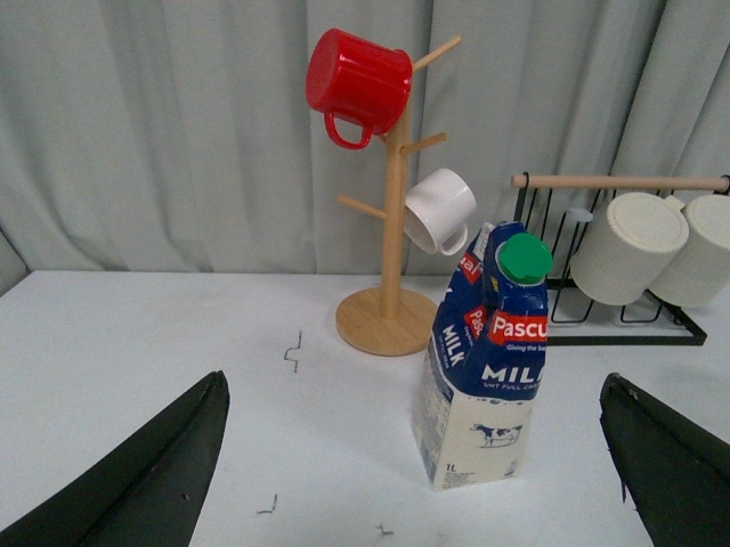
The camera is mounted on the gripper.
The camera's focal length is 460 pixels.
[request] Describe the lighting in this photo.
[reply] Bright and fairly even.
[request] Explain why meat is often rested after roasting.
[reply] Resting lets the juices settle back through the meat, so less is lost when it is carved.
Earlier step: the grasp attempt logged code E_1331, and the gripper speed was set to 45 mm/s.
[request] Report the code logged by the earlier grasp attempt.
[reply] The grasp attempt logged code E_1331.
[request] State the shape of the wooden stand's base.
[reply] The base is a flat, round disc.
[request] Of the milk at [485, 365] and pixel [446, 113], which has the smaller depth?
[reply] The milk at [485, 365]
[request] i need the depth for pixel [477, 347]
Answer in centimetres.
[reply] 29.2 centimeters
[request] Say whether pixel [621, 246] sits closer to the lens than pixel [366, 349] does. Yes or no?
[reply] Yes
[request] What's the depth to pixel [528, 263]? Answer in centimetres.
[reply] 27.0 centimeters
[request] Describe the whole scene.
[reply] A blue and white milk carton with a green cap stands on a white table, in front of a wooden mug tree holding a red mug and a white mug. To the right, a black wire rack with a wooden rail holds off-white cups, and a pale grey curtain hangs behind everything. Two dark gripper fingers reach in from the lower left and right.
